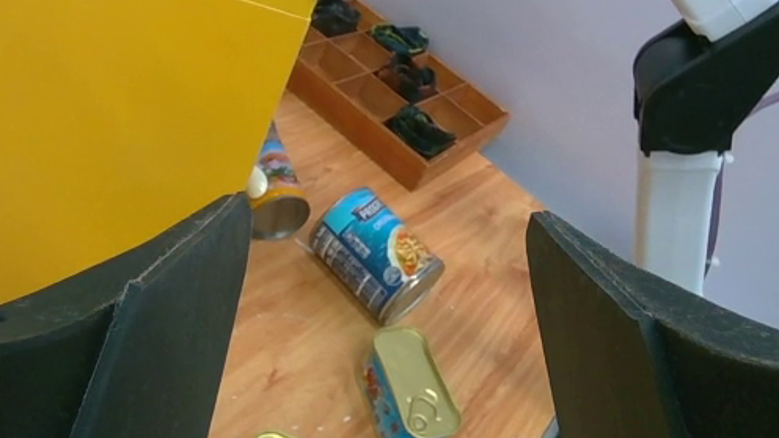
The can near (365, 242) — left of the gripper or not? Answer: Yes.
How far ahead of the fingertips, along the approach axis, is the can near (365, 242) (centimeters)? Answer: About 21.6 cm.
